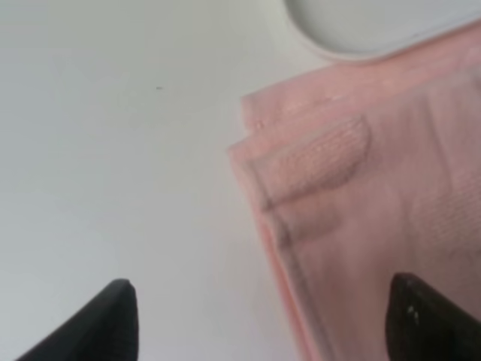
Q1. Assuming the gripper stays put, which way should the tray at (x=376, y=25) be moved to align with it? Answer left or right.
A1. left

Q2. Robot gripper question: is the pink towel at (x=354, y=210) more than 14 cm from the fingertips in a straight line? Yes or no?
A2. no

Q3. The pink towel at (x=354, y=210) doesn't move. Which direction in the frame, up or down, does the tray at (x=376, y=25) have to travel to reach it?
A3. down

